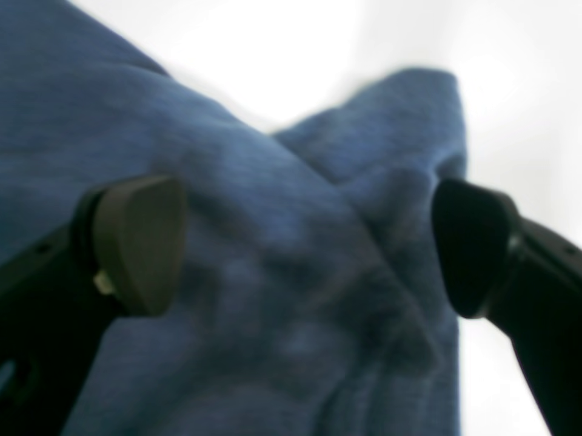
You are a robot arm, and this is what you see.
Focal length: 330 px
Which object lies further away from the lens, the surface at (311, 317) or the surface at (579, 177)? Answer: The surface at (579, 177) is further away.
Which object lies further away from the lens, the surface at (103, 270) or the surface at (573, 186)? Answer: The surface at (573, 186) is further away.
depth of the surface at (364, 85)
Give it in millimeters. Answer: I'd estimate 162 mm.
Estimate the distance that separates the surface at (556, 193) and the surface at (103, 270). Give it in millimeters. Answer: Roughly 186 mm.
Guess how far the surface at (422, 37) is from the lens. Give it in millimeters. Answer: Roughly 165 mm from the viewpoint.
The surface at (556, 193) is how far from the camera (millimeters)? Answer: Roughly 152 mm.
